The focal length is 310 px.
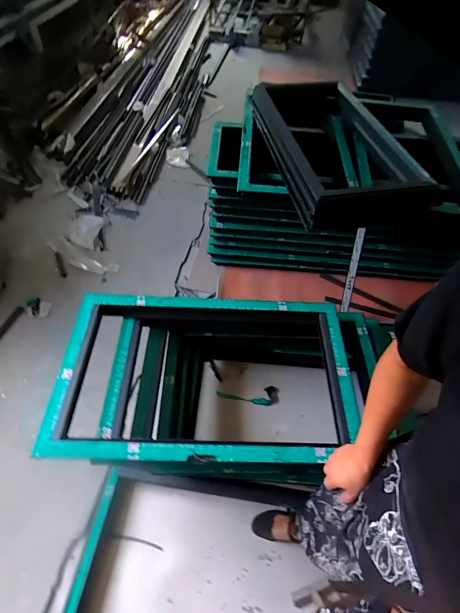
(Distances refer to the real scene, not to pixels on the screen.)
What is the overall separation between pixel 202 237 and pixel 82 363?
130.8 cm

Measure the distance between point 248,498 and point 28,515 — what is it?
87.4 cm

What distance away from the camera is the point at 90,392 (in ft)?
4.504

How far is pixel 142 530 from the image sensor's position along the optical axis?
3.905ft

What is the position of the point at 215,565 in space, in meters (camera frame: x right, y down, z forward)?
(-0.053, 0.946, 1.144)

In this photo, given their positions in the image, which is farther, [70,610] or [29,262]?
[29,262]

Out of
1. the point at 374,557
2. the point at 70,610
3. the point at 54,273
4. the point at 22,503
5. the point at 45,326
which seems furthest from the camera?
the point at 54,273

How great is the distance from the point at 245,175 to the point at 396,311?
1.139 m

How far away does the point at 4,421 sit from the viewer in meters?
1.404

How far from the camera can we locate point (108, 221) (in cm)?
217.5

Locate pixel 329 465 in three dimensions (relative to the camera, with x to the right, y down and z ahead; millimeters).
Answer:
(202, 323, 636)

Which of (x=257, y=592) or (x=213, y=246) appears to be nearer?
(x=257, y=592)

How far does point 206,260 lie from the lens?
201.7cm

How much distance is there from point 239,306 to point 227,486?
70.4 cm

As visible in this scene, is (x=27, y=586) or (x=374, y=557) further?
(x=27, y=586)

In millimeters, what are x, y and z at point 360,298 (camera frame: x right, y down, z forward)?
(718, -42, 1729)

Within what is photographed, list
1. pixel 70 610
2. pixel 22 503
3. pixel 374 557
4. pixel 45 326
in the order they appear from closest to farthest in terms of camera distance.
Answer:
pixel 374 557 < pixel 70 610 < pixel 22 503 < pixel 45 326

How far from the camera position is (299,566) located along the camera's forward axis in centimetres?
112.4

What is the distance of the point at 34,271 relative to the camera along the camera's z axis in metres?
1.868

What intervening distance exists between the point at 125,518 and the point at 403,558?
111.8cm

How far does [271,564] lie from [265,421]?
1.691 ft

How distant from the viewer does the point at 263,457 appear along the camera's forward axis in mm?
921

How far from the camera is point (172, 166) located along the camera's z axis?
8.700 feet
